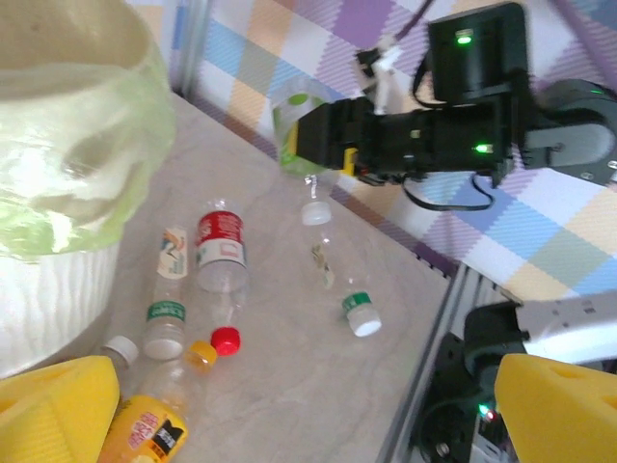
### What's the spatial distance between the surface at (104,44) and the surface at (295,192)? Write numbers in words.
forty-five centimetres

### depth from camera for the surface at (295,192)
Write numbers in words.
seventy-two centimetres

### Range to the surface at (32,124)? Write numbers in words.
sixteen centimetres

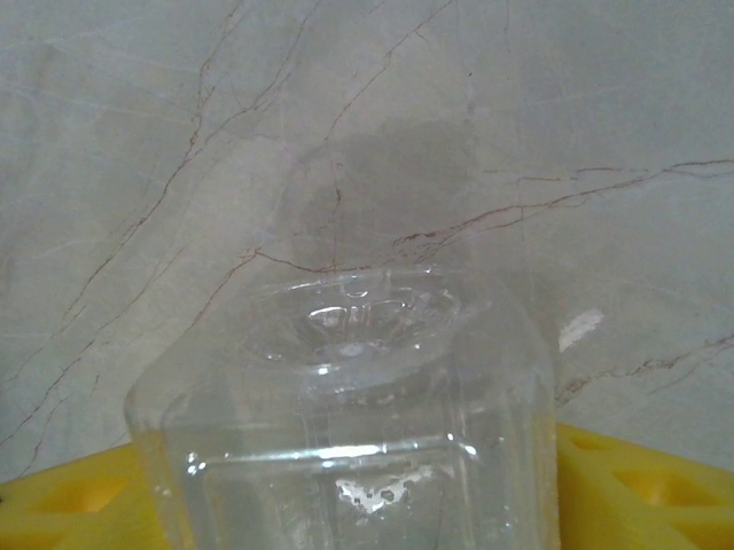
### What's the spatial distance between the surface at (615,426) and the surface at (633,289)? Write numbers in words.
three centimetres

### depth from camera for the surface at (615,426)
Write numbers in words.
eleven centimetres

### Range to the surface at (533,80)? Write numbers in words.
nine centimetres

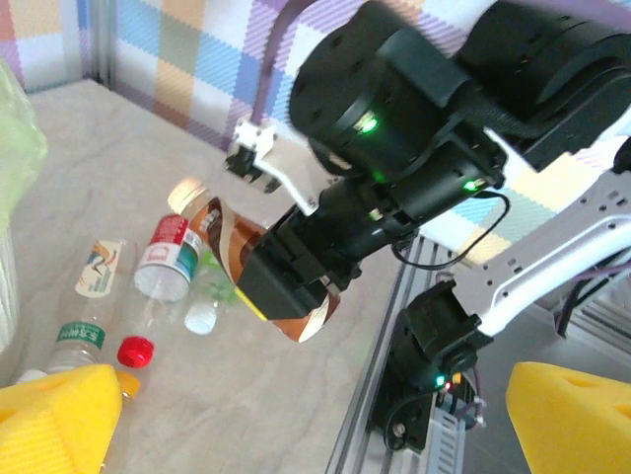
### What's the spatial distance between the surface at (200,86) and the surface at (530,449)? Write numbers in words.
eighty-one centimetres

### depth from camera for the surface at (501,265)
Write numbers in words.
forty centimetres

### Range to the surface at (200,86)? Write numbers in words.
seventy-seven centimetres

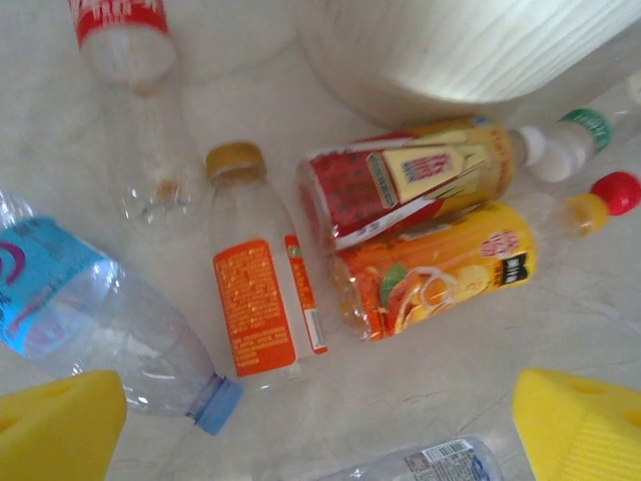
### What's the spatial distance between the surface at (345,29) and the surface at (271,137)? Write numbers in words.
nine centimetres

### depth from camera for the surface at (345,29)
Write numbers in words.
twenty-six centimetres

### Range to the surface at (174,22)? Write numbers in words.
thirty-two centimetres

